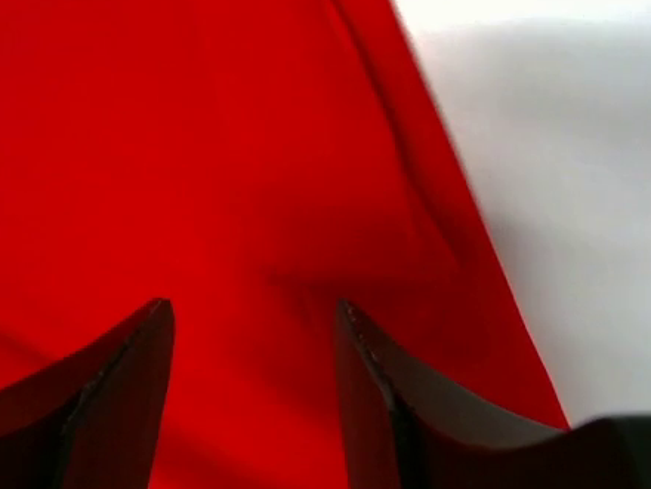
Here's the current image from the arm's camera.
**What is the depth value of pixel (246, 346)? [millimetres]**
216

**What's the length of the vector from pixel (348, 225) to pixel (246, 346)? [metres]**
0.065

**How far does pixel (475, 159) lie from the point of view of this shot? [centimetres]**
17.3

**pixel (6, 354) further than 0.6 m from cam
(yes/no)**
no

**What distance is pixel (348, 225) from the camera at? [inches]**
7.3

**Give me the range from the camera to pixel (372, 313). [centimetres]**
19.8

